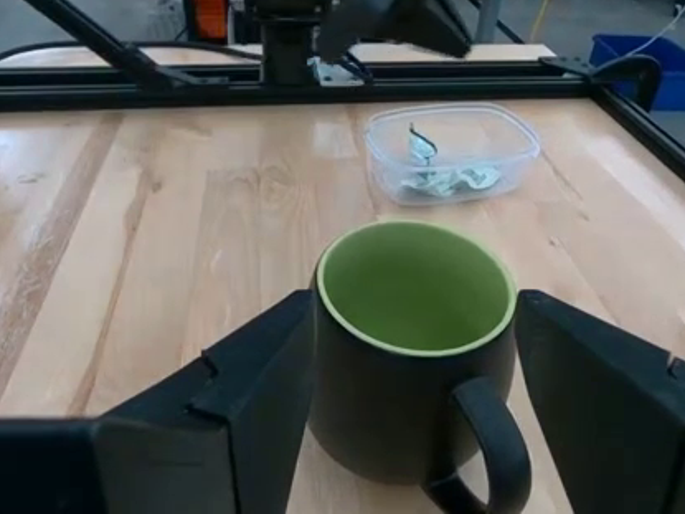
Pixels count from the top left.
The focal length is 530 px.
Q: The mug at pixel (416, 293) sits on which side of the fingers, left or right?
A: Right.
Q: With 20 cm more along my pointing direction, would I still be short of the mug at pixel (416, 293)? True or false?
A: False.
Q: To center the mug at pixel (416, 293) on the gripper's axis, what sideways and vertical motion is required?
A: Right: 1.6 cm / down: 7.3 cm.
